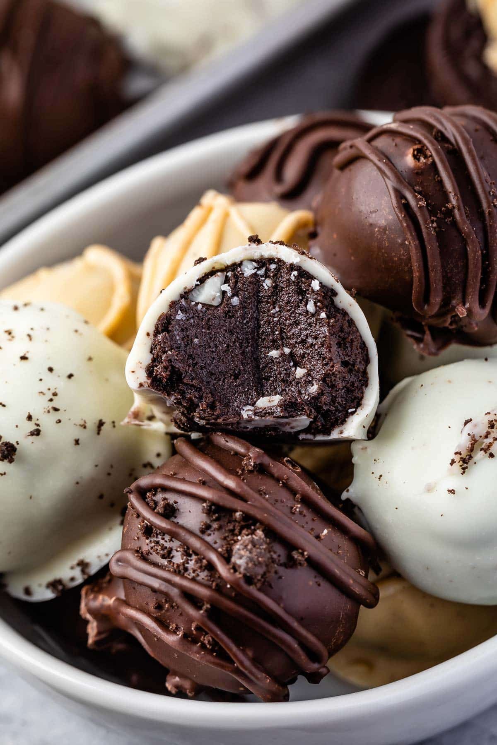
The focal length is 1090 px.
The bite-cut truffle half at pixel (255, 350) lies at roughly 6 inches from the camera.
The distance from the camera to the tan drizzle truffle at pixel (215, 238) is 6 inches.
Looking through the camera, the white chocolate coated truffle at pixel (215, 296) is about 5 inches away.
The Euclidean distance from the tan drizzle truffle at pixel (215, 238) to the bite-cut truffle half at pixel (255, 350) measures 1 inch.
